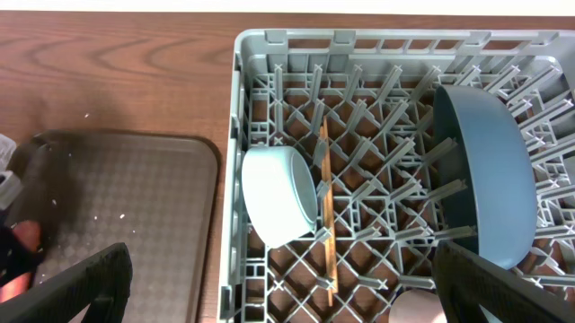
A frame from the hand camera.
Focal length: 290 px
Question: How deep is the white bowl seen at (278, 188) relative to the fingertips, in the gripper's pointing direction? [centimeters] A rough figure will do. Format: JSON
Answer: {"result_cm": 18}

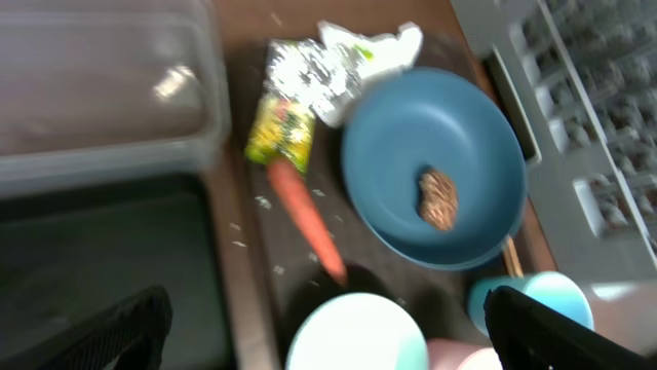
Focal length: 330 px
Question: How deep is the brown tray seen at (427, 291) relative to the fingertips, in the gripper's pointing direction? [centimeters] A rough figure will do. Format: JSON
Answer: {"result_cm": 19}

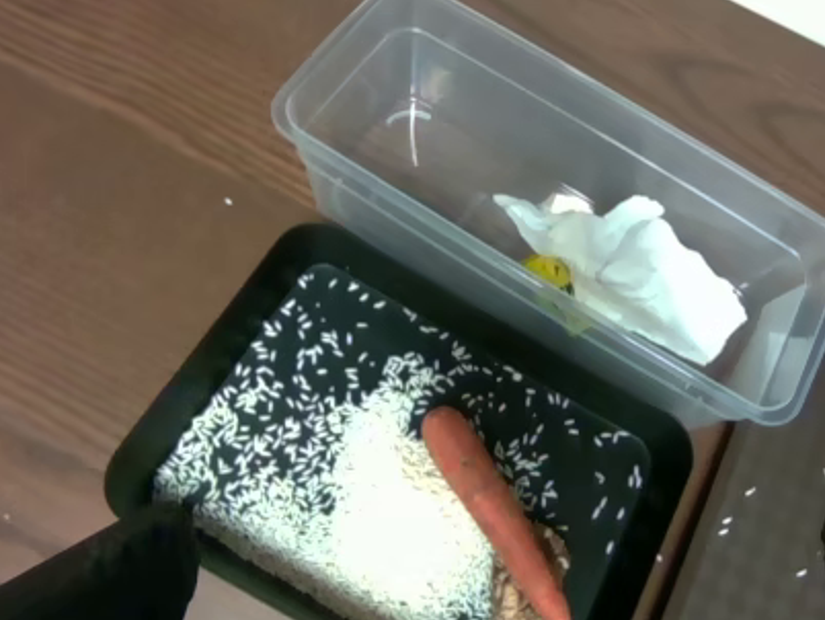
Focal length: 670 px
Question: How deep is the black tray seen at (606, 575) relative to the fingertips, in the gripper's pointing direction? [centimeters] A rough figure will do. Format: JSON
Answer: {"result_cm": 20}

